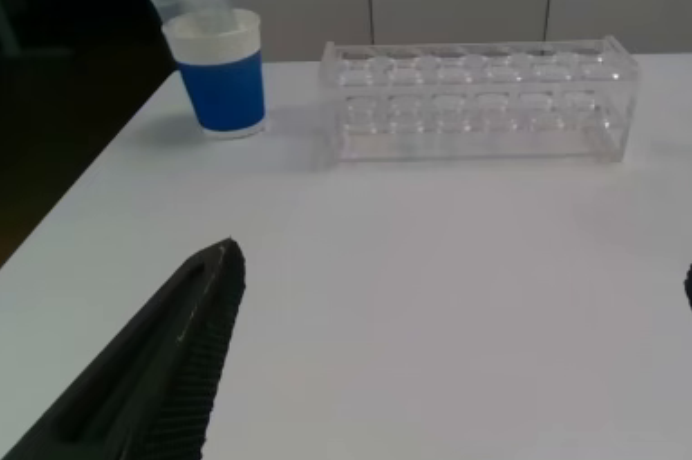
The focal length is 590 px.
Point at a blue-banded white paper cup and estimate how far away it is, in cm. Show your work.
Location: (217, 58)
Edges: (212, 35), (222, 138)
Span in the image = √((222 - 212)² + (138 - 35)²) = 103 px
True span ≈ 8.5 cm
Depth = focal length × true span / span in the image = 590 × 8.5 / 103 = 48.7 cm
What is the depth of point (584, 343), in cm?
31.3
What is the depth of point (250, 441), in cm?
27.0
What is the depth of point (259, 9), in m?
1.171
